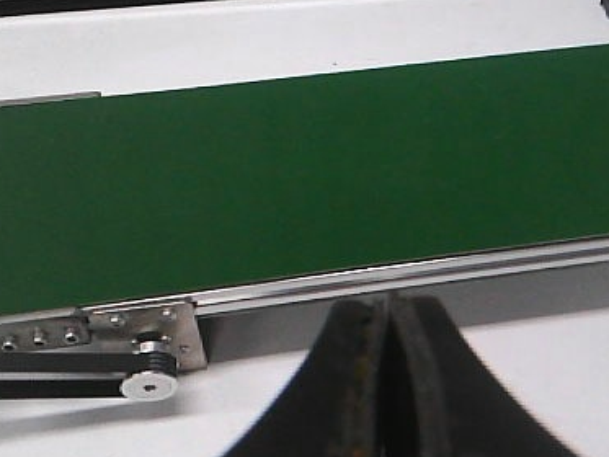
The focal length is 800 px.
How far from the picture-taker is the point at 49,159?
0.46 meters

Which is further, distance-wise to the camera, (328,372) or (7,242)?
(7,242)

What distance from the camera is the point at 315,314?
46.9cm

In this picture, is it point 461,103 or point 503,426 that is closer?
point 503,426

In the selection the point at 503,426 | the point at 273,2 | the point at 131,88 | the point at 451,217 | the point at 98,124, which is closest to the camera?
the point at 503,426

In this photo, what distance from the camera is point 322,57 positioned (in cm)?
60.5

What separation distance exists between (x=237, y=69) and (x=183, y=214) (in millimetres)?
206

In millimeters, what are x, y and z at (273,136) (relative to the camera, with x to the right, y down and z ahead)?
(-18, -53, 462)

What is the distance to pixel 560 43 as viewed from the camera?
1.973ft

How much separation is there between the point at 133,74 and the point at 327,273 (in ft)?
0.92

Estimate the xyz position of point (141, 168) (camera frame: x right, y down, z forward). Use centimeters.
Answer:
(-9.0, -3.3, 45.3)

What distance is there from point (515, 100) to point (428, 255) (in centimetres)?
12.7

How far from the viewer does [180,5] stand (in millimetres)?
653

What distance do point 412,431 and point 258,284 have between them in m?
0.31

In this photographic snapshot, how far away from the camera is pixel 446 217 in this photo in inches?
16.39

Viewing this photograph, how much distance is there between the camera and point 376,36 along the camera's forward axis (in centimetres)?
61.7

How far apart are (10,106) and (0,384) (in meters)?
0.17

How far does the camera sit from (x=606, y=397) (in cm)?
42.4

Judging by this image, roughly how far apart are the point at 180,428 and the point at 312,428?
1.198ft

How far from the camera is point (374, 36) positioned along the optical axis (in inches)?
24.28

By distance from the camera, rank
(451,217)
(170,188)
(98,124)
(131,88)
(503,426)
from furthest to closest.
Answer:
(131,88)
(98,124)
(170,188)
(451,217)
(503,426)

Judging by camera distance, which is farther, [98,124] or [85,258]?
[98,124]

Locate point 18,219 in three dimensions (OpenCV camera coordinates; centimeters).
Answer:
(-14.8, -0.6, 43.7)
